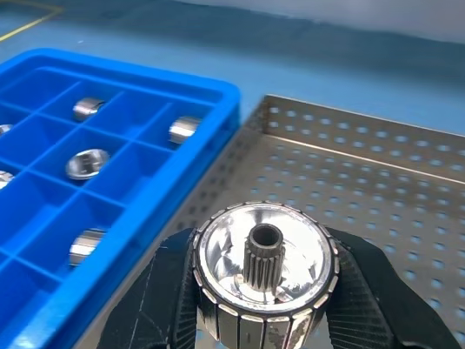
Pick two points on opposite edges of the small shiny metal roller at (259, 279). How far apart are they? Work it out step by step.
Real size ≈ 3.2 cm
Opposite edges: (195, 279), (337, 279)
Size in the image = 337 - 195 = 142 px
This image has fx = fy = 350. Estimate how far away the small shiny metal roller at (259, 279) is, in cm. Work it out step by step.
Depth = focal length × real size / size in the image = 350 × 3.2 / 142 = 7.9 cm
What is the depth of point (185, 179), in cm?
24.5
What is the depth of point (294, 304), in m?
0.07
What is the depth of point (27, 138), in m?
0.30
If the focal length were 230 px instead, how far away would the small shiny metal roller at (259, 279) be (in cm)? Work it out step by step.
Depth = focal length × real size / size in the image = 230 × 3.2 / 142 = 5.2 cm
